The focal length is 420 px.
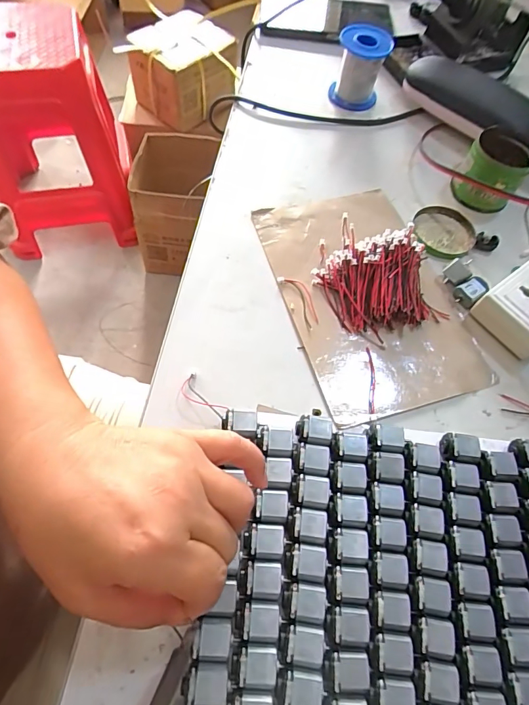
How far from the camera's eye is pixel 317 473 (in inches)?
10.49

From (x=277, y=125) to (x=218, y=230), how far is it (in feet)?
0.515

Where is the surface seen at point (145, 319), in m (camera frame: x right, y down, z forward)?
(-0.345, -0.096, 1.223)

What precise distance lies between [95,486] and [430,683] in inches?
7.84

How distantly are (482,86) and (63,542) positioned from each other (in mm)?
511

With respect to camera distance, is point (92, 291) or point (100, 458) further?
point (92, 291)

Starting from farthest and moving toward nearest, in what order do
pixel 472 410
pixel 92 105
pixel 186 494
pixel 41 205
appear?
pixel 41 205 → pixel 92 105 → pixel 472 410 → pixel 186 494

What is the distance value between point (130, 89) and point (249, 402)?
55.81 inches

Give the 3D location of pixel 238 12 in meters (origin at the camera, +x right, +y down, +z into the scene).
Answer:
(-0.081, -1.058, 1.317)

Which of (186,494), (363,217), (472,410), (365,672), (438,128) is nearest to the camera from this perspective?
(186,494)

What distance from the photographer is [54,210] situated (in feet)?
3.835

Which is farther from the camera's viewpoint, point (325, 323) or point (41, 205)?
point (41, 205)

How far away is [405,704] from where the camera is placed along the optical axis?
217mm

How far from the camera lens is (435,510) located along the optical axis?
0.263 metres

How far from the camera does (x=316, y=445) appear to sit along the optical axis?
27.5cm

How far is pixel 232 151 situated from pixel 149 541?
0.367 meters

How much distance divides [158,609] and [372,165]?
16.14 inches

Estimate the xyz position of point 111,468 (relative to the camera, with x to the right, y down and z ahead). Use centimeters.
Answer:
(-7.1, 5.4, 19.5)

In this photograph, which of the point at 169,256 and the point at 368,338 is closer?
the point at 368,338

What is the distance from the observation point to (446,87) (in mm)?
432

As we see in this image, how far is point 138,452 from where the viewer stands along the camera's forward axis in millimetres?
205

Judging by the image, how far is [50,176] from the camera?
141.3cm

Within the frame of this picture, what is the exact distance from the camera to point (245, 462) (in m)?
0.229
